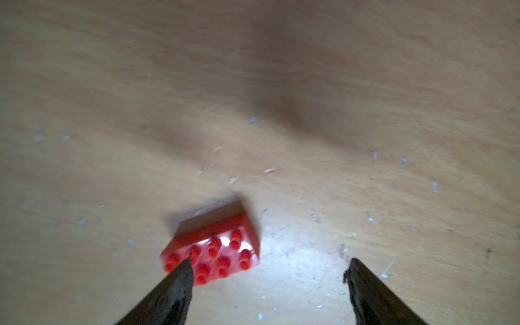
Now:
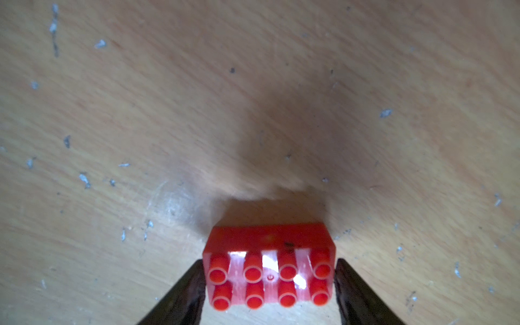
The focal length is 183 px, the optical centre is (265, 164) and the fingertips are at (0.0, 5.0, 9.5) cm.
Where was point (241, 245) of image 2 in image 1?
[185, 243]
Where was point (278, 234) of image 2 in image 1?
[210, 229]
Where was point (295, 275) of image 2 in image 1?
[217, 253]
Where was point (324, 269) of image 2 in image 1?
[235, 244]
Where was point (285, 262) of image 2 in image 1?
[209, 246]
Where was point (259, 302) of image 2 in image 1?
[202, 278]
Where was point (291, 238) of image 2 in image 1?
[215, 227]
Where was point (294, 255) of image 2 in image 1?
[218, 240]
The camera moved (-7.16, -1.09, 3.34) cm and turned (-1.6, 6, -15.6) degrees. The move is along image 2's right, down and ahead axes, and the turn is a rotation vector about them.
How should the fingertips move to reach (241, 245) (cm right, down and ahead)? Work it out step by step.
Match in image 1: (185, 243)
Lens distortion: small
Without the rotation = (185, 243) rotated by (1.6, -6, 15.6) degrees = (143, 213)
Shift in x = 143 - 241 = -98 px
Pixels from centre = 143 - 265 = -122 px
Depth = (focal length * move right - pixels from centre * move ahead) / shift = (183 * (-7.16) - (-122) * 3.34) / (-98) = (-1310.28 - (-407.48)) / (-98) = -902.8 / (-98) = 9.2 cm
Right of the camera ≈ -1.2 cm
Down from the camera ≈ 3.8 cm
Offset = (right, down, depth) - fingertips = (-1.2, 3.8, 9.2) - (0.0, 5.0, 9.5) = (-1.2, -1.2, -0.3) cm
If I closed now, would that point be between the fingertips? maybe
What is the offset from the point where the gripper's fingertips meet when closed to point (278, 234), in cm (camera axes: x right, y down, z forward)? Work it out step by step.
Match in image 1: (210, 229)
Lens distortion: small
Without the rotation = (210, 229) rotated by (1.6, -6, 15.6) degrees = (174, 206)
Shift in x = 174 - 278 = -104 px
Pixels from centre = 174 - 265 = -91 px
Depth = (focal length * move right - pixels from centre * move ahead) / shift = (183 * (-7.16) - (-91) * 3.34) / (-104) = (-1310.28 - (-303.94)) / (-104) = -1006.34 / (-104) = 9.7 cm
Right of the camera ≈ 0.7 cm
Down from the camera ≈ 3.5 cm
Offset = (right, down, depth) - fingertips = (0.7, 3.5, 9.7) - (0.0, 5.0, 9.5) = (0.7, -1.5, 0.2) cm
If I closed now, would that point be between the fingertips? maybe
